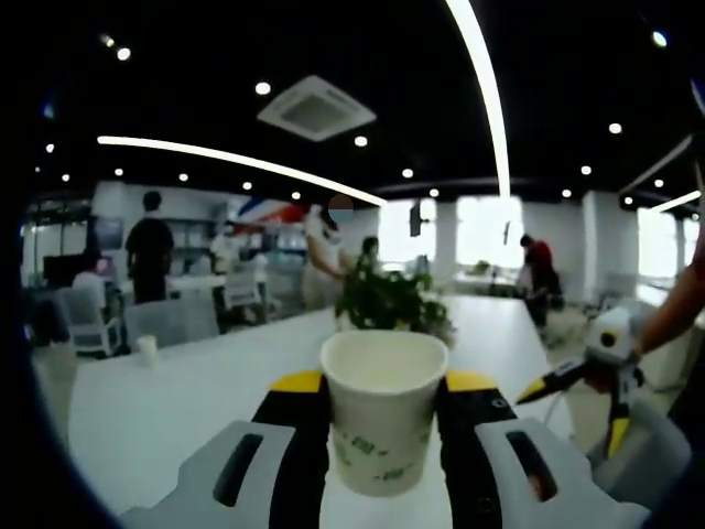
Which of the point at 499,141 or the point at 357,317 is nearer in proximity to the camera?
the point at 357,317

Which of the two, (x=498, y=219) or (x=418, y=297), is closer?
(x=418, y=297)

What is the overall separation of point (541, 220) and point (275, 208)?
7254 millimetres

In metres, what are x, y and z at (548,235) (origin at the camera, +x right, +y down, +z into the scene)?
(4.161, -0.862, 4.534)

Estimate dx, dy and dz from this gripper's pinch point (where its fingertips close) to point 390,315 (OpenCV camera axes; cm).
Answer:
(5.6, 10.8, 70.3)

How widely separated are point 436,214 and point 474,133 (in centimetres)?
300.2

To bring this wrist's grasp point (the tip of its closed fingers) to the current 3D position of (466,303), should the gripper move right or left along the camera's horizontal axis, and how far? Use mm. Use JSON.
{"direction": "right", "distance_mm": 686}

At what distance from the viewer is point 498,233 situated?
5191mm

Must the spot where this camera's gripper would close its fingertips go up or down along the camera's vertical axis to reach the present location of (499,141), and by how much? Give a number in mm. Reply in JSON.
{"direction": "up", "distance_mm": 1662}

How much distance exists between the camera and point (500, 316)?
4.143 ft

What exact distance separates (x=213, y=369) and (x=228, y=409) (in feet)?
0.760

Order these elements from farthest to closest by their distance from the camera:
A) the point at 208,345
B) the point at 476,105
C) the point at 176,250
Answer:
1. the point at 176,250
2. the point at 476,105
3. the point at 208,345

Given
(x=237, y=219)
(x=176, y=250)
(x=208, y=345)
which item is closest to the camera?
(x=208, y=345)

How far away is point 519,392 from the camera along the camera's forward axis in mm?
492

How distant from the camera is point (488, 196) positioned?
526.8 centimetres

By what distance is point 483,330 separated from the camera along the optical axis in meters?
1.056

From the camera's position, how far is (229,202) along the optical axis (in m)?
5.376

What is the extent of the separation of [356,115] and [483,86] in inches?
52.10

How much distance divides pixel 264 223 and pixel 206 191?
2002 mm

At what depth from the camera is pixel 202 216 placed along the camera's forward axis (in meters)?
4.705

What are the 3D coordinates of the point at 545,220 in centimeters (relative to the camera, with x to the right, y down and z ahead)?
(413.4, -121.5, 454.3)

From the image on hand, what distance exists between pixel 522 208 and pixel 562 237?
125.0 cm

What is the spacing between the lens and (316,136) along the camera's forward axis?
2.501 meters

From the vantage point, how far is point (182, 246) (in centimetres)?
424.8

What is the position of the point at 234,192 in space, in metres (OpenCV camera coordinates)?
(-3.848, -2.138, 5.308)

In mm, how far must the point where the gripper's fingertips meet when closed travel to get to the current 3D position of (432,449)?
374
